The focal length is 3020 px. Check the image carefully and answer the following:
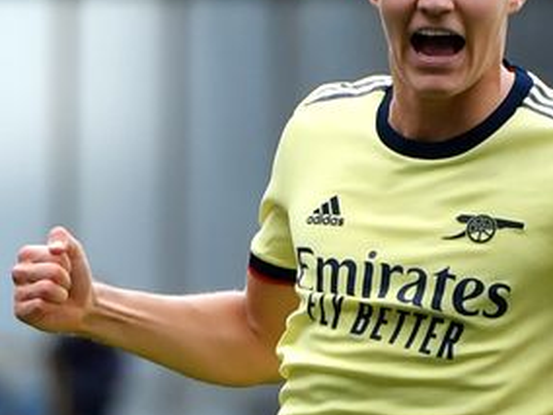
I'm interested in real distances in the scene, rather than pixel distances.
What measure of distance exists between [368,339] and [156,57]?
1815 centimetres

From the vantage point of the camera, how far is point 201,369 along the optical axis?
19.9 feet

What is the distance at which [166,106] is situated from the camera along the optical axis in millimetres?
23595

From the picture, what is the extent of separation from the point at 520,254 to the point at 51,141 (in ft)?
60.6

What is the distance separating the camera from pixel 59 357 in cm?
2026

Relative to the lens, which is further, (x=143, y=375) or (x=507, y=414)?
(x=143, y=375)

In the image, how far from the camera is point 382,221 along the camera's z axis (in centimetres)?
552

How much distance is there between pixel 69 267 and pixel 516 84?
0.95 metres

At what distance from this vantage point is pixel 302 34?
76.4 feet

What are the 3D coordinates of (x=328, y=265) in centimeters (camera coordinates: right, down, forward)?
(10, 11, 557)

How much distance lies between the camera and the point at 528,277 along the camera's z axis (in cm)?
538

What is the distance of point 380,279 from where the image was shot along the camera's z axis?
5481 millimetres

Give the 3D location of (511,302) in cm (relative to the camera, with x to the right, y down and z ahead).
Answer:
(42, 17, 539)

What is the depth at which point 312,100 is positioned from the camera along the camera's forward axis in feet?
19.2

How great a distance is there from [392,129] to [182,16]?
58.7ft

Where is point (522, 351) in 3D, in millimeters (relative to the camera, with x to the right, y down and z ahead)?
(443, 259, 5411)

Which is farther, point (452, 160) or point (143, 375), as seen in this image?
point (143, 375)

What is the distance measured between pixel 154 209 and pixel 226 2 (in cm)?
170

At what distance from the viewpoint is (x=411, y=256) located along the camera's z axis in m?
5.45

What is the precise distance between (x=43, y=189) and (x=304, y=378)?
18.0m
